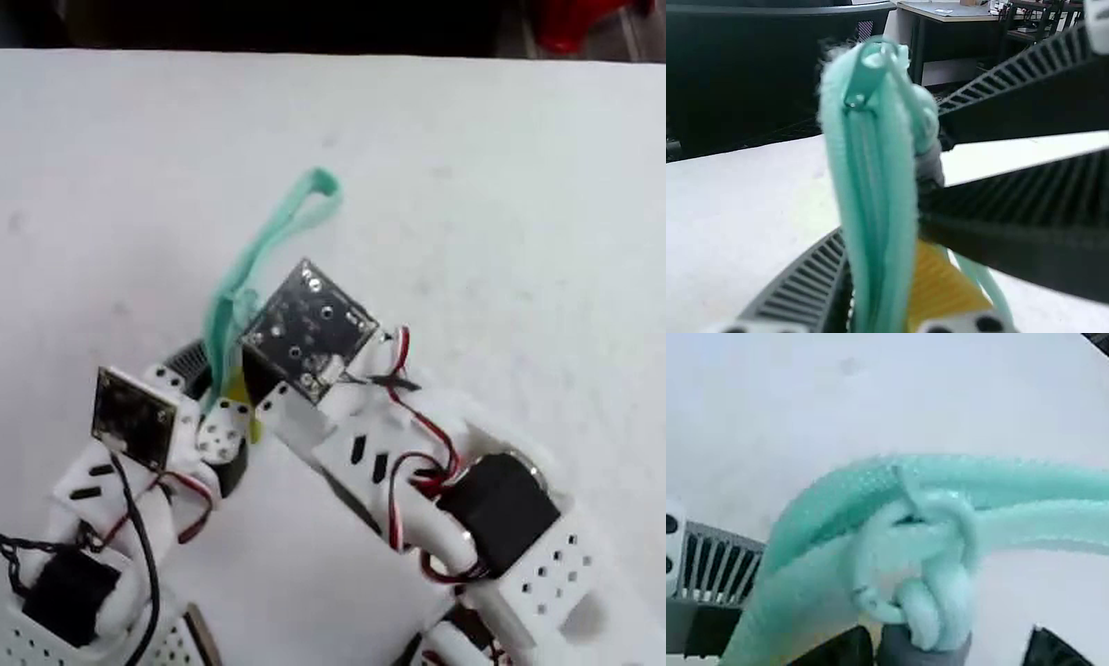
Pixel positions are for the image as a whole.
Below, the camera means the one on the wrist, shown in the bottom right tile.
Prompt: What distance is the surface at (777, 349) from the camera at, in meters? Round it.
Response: It's 0.44 m away.

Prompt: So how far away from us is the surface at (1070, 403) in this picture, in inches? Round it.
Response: 18 in or so.

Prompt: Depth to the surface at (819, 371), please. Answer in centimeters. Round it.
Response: It's roughly 44 cm from the lens.

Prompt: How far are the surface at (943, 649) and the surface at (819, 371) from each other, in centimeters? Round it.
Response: About 35 cm, straight-line.

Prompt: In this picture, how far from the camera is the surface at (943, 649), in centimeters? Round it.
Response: That's 12 cm.

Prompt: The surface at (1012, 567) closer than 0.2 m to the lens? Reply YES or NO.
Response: NO

